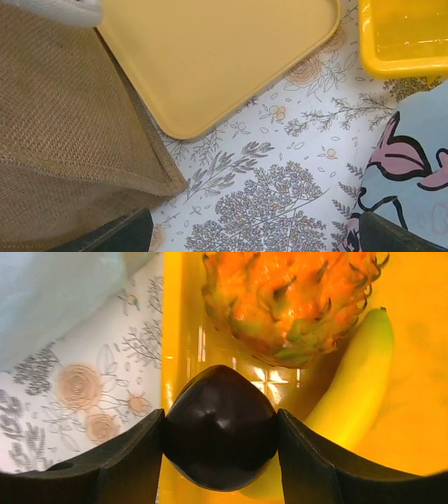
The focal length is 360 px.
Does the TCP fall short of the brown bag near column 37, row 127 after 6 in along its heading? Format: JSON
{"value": false}
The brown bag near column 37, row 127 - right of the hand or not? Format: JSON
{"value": false}
